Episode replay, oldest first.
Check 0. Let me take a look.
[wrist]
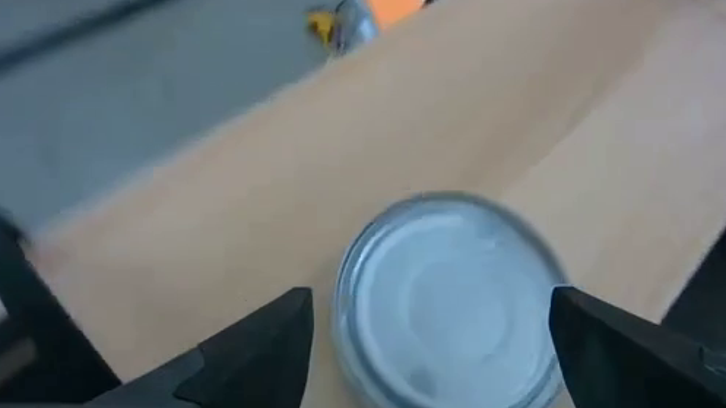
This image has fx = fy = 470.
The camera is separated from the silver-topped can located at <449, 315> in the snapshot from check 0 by 17.7cm.
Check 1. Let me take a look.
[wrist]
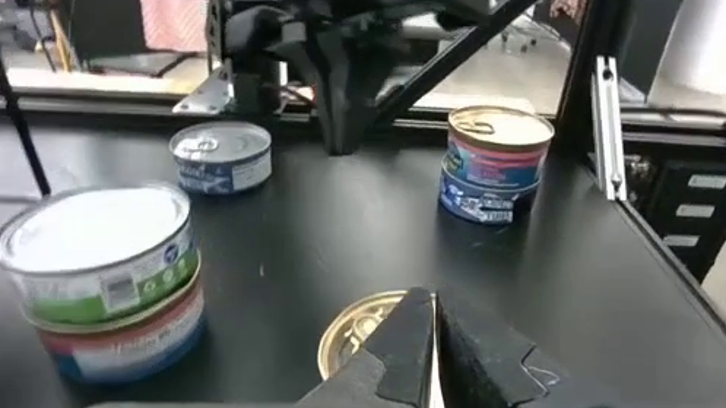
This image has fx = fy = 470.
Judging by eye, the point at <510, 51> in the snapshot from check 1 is 418.1cm from the camera.
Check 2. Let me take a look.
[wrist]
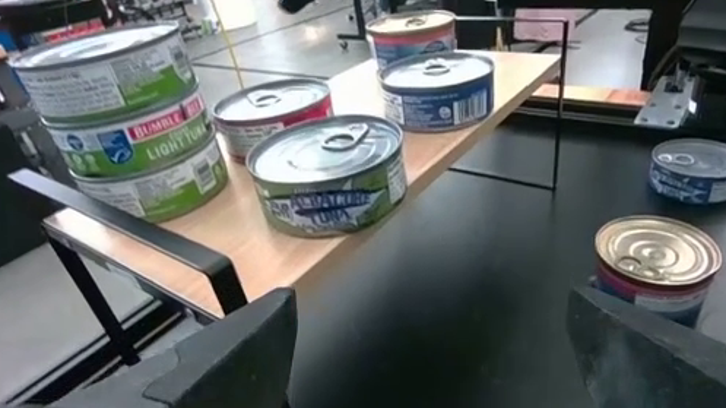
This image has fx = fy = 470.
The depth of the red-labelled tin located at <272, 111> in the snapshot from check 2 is 32.9cm.
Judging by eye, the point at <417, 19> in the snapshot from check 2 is 47.4cm from the camera.
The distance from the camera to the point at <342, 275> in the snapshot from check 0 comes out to 18.2cm.
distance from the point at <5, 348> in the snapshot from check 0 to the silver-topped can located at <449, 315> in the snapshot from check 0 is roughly 27.3cm
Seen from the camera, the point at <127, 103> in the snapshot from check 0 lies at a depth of 128.4cm.
